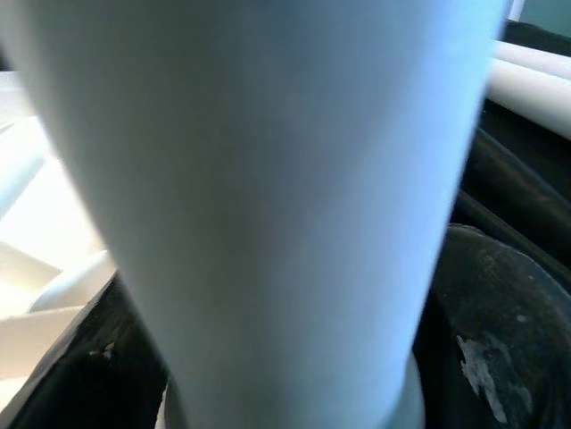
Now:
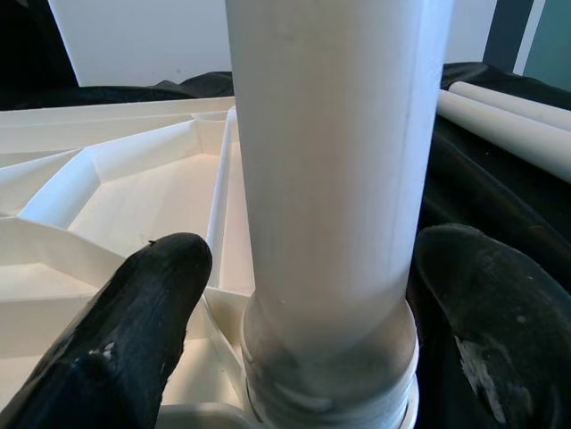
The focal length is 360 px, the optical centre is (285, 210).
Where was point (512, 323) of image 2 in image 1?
on the gripper
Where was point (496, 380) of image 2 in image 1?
on the gripper
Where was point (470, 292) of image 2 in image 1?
on the gripper
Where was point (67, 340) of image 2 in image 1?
on the gripper
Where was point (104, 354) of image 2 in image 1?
on the gripper
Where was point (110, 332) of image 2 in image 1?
on the gripper
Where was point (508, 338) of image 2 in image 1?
on the gripper
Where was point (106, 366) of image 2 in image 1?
on the gripper
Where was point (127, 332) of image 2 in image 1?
on the gripper
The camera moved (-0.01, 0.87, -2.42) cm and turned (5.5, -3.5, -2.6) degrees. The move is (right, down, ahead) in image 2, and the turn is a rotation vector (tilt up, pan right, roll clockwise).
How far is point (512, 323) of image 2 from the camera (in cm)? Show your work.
Match in image 1: it moves with the camera, so can't triangulate
Depth ≈ 6.4 cm
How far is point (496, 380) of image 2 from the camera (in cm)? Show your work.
Match in image 1: it moves with the camera, so can't triangulate
Depth ≈ 6.6 cm
